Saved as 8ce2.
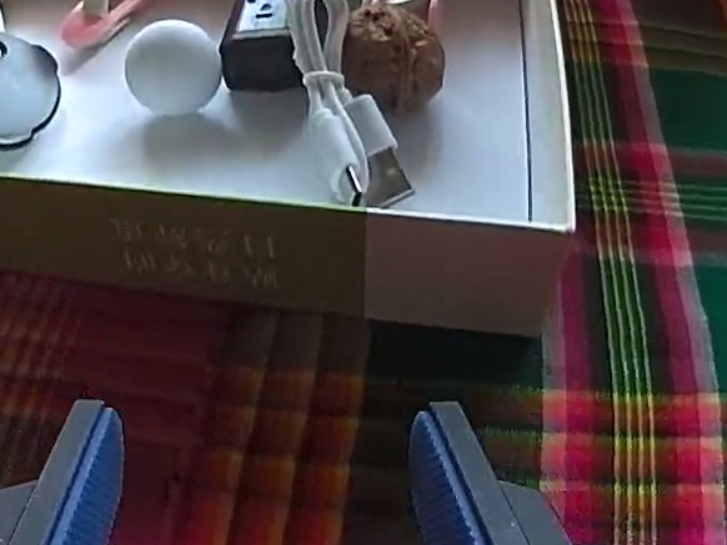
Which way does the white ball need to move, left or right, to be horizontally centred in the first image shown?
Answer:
right
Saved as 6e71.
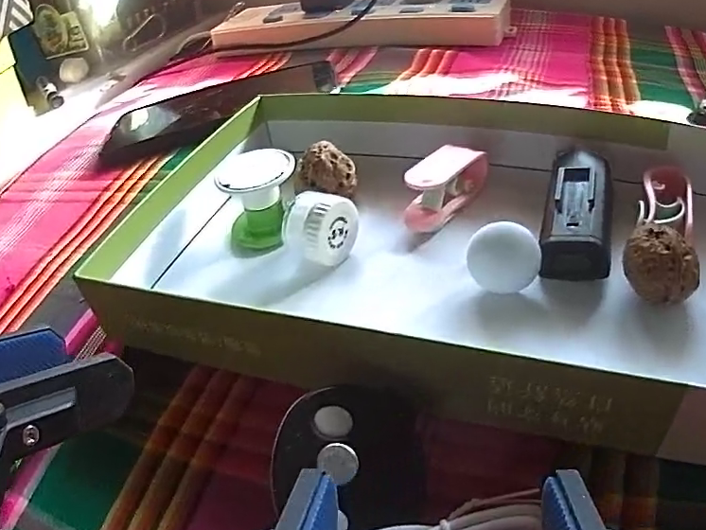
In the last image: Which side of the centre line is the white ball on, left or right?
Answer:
right
